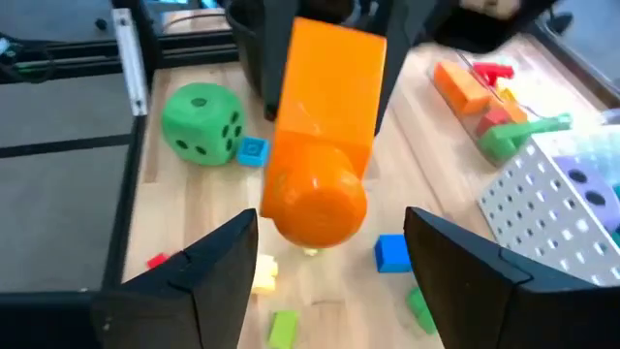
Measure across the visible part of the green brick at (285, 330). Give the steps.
Real size ≈ 2.3 cm
Opposite edges: (271, 328), (296, 332)
Size in the image = √((296 - 271)² + (332 - 328)²) = 25 px
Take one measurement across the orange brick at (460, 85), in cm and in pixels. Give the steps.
Real size ≈ 5.1 cm
Opposite edges: (446, 100), (471, 76)
Size in the image = √((471 - 446)² + (100 - 76)²) = 35 px
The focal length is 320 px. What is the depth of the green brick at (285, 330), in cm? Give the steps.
Distance = focal length × real size / size in the image = 320 × 2.3 / 25 = 29.4 cm
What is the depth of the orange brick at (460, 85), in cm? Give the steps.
Distance = focal length × real size / size in the image = 320 × 5.1 / 35 = 46.6 cm
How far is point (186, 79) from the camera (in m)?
0.527
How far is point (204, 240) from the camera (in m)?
0.080
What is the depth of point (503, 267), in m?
0.065
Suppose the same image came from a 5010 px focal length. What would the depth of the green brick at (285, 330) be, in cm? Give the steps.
Distance = focal length × real size / size in the image = 5010 × 2.3 / 25 = 460.9 cm
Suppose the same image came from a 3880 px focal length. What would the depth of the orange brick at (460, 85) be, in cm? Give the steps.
Distance = focal length × real size / size in the image = 3880 × 5.1 / 35 = 565.4 cm
